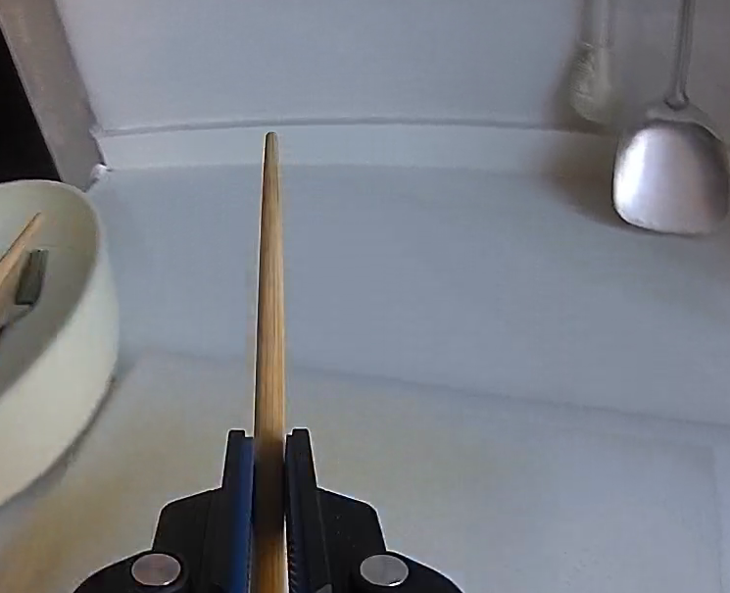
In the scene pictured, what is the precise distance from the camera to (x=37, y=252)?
401 millimetres

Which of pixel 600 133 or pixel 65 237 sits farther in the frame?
pixel 600 133

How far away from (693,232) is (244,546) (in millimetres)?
437

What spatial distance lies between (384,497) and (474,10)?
1.177 feet

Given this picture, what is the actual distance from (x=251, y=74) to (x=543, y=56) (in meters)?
0.247

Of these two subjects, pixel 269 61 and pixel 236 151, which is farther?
pixel 236 151

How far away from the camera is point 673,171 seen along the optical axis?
0.386 m

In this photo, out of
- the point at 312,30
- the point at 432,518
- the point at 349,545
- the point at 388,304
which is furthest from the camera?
the point at 312,30

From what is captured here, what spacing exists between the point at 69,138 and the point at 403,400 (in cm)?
41.3

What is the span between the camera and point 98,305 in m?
0.310

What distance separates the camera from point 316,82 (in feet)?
1.609

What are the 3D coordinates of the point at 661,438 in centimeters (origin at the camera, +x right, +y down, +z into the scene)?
(15.6, 7.1, 28.0)

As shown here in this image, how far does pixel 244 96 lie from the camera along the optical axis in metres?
0.508

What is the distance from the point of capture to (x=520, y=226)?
0.435 m

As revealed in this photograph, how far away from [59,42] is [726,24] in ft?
1.908

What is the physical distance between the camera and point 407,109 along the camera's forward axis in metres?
0.491

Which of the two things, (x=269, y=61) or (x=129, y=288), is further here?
(x=269, y=61)

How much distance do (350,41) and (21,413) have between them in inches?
14.59

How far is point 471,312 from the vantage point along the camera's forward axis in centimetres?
37.1

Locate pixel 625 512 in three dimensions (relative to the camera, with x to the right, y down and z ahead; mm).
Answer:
(125, 98, 251)

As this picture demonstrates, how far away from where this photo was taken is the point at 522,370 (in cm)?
33.2

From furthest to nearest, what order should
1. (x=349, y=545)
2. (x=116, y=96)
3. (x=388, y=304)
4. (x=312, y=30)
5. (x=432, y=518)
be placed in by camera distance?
(x=116, y=96) → (x=312, y=30) → (x=388, y=304) → (x=432, y=518) → (x=349, y=545)

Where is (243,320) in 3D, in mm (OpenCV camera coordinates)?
(-77, 15, 380)
